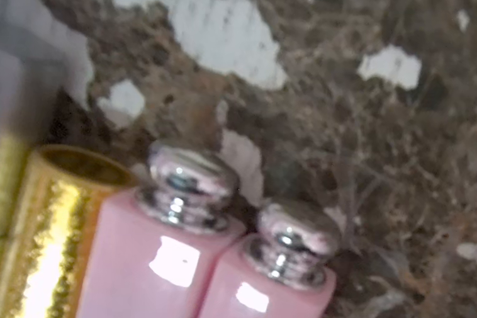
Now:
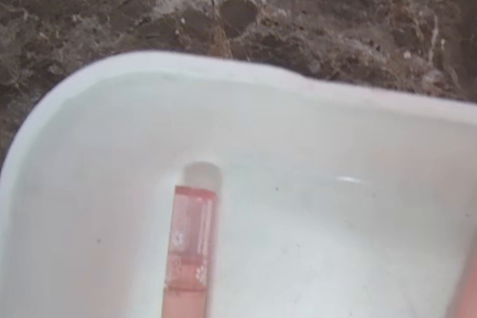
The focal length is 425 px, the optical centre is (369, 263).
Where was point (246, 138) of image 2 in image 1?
out of view
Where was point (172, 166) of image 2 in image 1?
out of view
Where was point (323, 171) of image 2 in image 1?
out of view
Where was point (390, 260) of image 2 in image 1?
out of view
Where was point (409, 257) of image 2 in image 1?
out of view
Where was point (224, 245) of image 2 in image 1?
out of view
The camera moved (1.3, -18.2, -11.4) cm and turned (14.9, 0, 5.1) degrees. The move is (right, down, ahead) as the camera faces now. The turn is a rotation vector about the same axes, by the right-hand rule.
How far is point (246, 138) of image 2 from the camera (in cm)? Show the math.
Match in image 1: out of view, so can't triangulate
Depth ≈ 17.4 cm
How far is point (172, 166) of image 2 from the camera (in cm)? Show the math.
Match in image 1: out of view, so can't triangulate
Depth ≈ 18.5 cm
